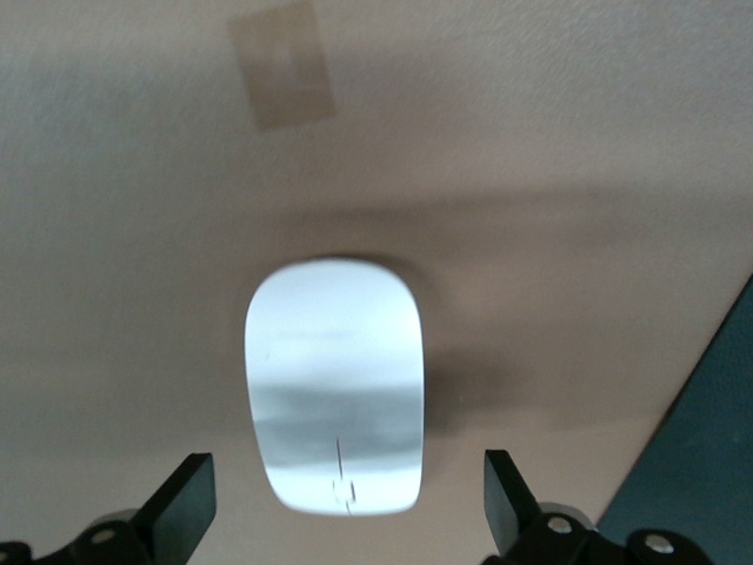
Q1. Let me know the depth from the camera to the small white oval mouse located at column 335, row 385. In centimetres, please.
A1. 15.1 centimetres.

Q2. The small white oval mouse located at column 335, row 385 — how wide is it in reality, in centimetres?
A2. 5.9 centimetres.

